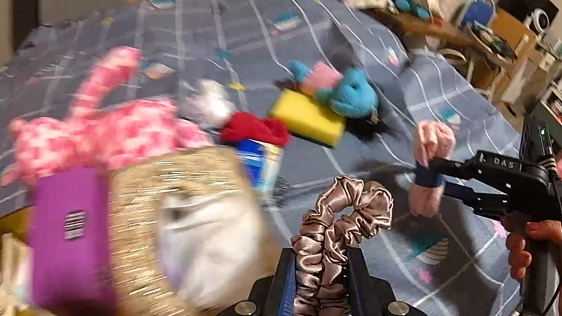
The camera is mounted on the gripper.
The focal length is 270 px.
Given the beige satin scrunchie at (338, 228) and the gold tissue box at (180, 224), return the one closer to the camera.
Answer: The beige satin scrunchie.
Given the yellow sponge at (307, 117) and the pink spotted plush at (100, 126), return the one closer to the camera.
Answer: The pink spotted plush.
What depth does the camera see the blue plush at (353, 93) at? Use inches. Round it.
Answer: About 14 inches.
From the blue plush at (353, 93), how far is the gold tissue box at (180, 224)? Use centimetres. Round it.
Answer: About 28 centimetres.
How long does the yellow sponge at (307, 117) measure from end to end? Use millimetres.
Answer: About 106 millimetres.
